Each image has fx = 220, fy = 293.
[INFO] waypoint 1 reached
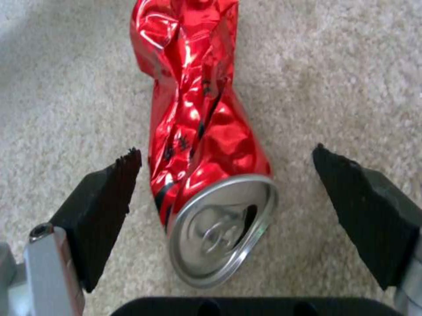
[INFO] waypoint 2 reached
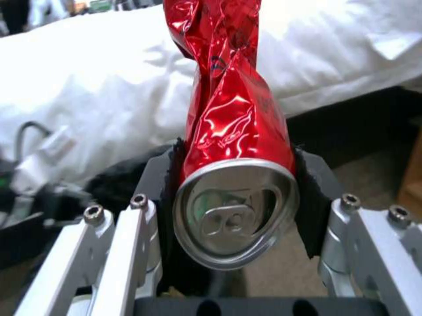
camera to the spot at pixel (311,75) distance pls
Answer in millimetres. 510 mm
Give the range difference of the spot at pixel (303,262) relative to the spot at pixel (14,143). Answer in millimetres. 284 mm
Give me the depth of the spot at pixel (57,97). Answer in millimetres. 397 mm
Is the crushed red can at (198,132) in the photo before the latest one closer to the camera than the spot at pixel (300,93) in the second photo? yes
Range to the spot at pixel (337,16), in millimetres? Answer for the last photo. 512 mm
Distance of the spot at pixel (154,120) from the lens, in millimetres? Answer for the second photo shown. 449 mm
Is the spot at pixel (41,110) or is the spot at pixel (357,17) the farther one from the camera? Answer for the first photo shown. the spot at pixel (41,110)
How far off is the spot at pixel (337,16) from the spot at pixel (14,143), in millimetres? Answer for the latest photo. 713 mm
